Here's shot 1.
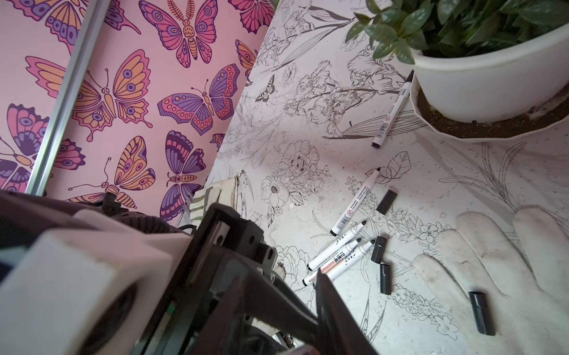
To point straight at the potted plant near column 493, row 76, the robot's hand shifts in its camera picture up.
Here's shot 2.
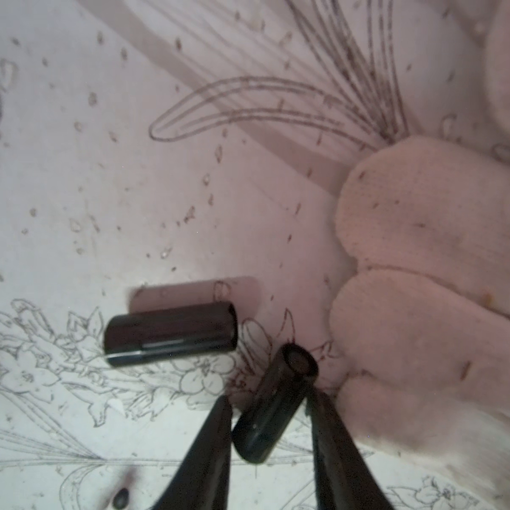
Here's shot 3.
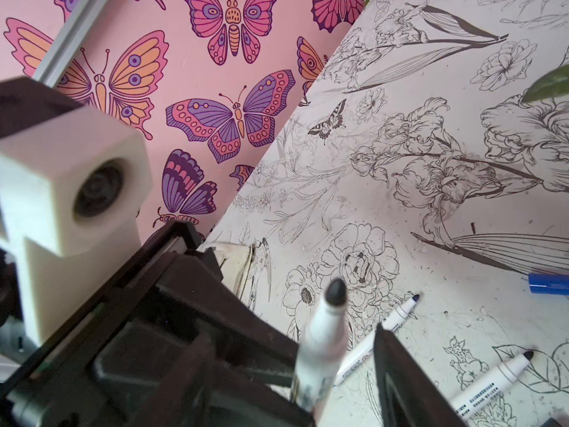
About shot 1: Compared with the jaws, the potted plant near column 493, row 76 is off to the right.
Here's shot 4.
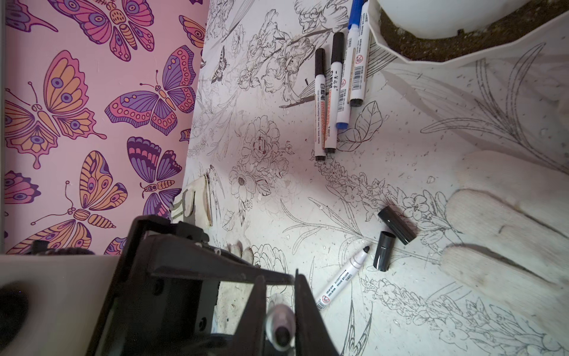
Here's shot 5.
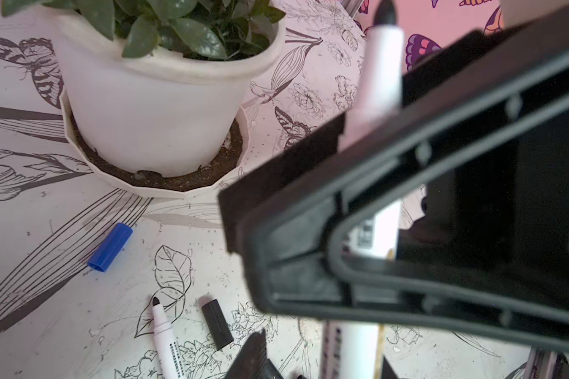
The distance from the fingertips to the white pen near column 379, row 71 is 8.3 centimeters.
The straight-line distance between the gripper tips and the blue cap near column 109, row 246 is 19.2 centimeters.
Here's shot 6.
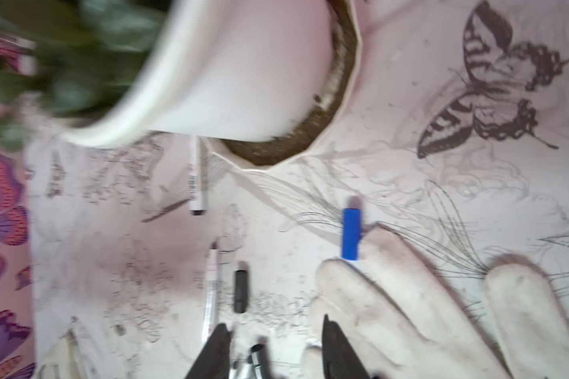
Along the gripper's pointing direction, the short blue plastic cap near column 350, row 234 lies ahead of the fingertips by 9.6 centimeters.
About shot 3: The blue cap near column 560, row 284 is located 22.5 centimeters from the end effector's fingertips.
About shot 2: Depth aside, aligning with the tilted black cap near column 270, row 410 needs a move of 0.1 centimeters to the right and 0.8 centimeters up.
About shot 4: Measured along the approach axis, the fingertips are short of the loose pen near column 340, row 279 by 8.6 centimeters.
